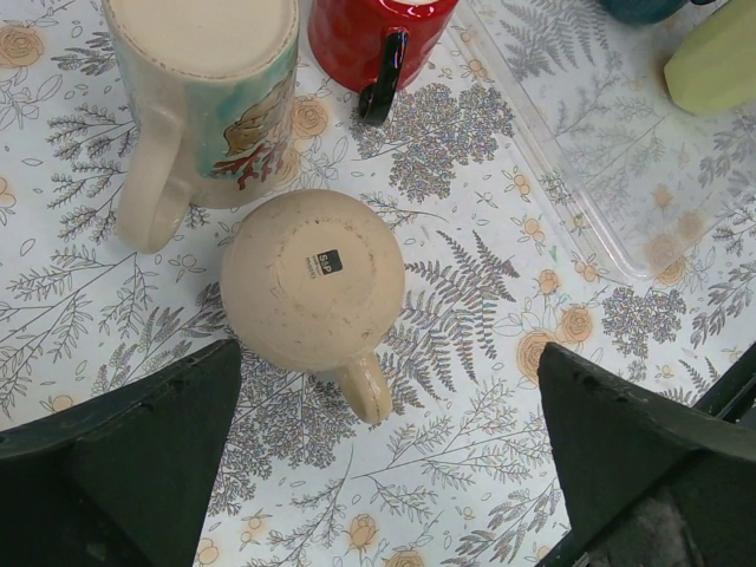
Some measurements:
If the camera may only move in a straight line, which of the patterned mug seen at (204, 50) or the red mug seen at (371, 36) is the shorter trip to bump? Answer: The patterned mug
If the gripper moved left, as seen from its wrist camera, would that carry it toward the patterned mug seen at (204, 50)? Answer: Yes
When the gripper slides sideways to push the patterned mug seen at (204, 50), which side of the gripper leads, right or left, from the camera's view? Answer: Left
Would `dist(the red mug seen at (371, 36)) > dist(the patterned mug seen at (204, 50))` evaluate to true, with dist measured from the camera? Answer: Yes
